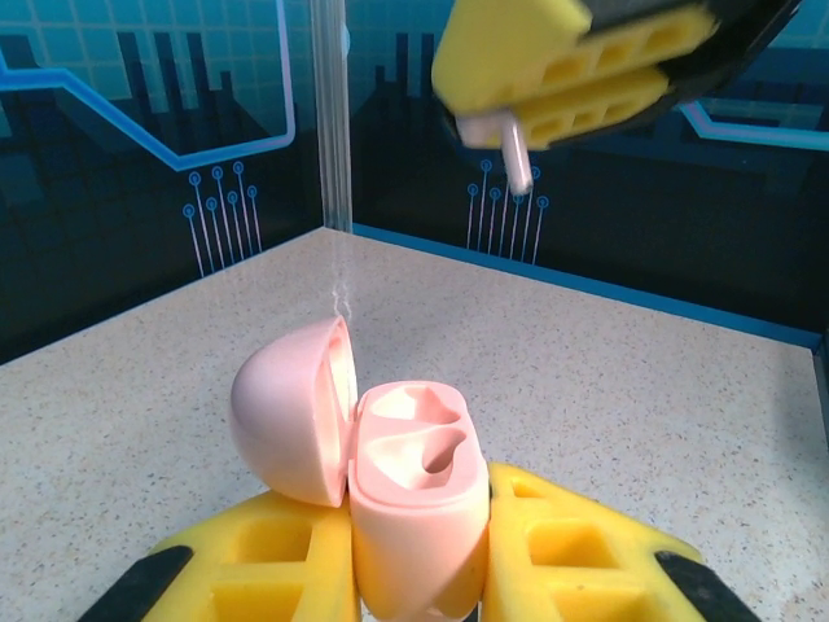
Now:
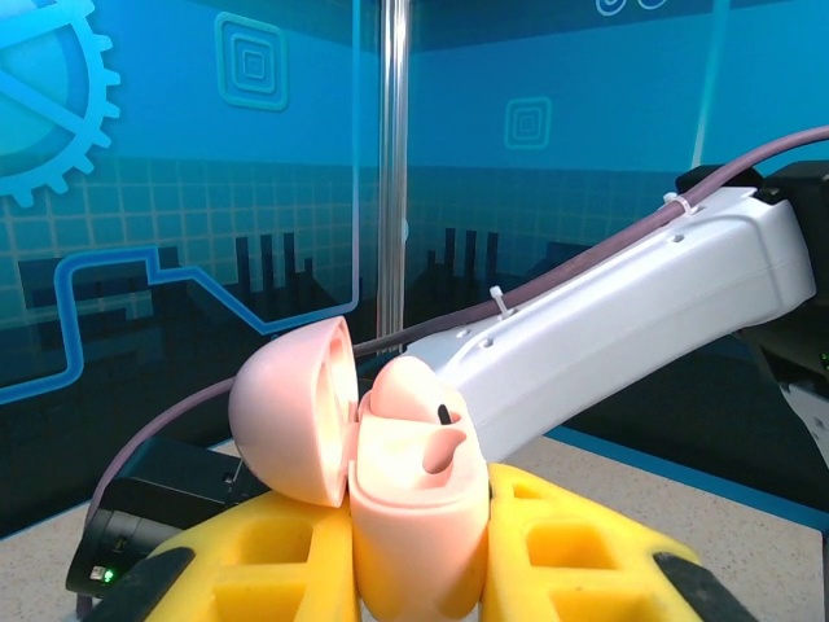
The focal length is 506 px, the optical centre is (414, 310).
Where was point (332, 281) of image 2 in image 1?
[259, 106]
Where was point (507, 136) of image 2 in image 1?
out of view
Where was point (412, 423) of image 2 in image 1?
moved
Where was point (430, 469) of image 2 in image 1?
moved
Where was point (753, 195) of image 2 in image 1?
out of view
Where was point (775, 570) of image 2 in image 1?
[770, 389]
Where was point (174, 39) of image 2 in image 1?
out of view
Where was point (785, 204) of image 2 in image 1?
out of view
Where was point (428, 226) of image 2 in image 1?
[373, 32]
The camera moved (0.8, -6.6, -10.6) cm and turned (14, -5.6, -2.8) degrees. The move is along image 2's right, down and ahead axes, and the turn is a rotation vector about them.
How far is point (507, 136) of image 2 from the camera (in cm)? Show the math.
Match in image 1: out of view, so can't triangulate
Depth ≈ 80.1 cm
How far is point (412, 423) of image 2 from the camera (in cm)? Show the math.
Match in image 1: it moved, so can't triangulate
Depth ≈ 8.4 cm
